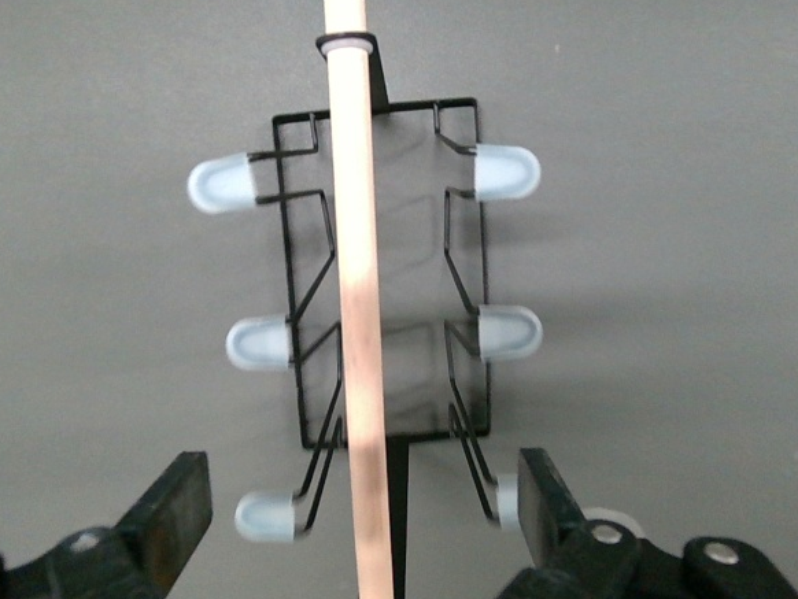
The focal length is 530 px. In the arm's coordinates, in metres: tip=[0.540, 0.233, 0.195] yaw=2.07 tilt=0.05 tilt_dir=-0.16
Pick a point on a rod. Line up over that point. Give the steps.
Rod: at (344, 4)
Going straight down, the gripper lands at: (372, 450)
Gap right in the image ≈ -0.005 m
Gap up in the image ≈ 0.149 m
Image right, in the arm's axes = (cos(yaw), sin(yaw)) = (cos(2.07), sin(2.07)) = (-0.479, 0.878)
Image up, in the arm's axes = (-sin(yaw), cos(yaw)) = (-0.878, -0.479)
Move = gap right * image right + gap up * image up = -0.005 * (-0.479, 0.878) + 0.149 * (-0.878, -0.479) = (-0.128, -0.076) m
Goal = tip + move = (0.540, 0.233) + (-0.128, -0.076) = (0.412, 0.157) m
Distance to move = sqrt((-0.128)^2 + (-0.076)^2) = 0.149 m
Lined up already (within 0.02 m)? 0.149 >= 0.02, so no
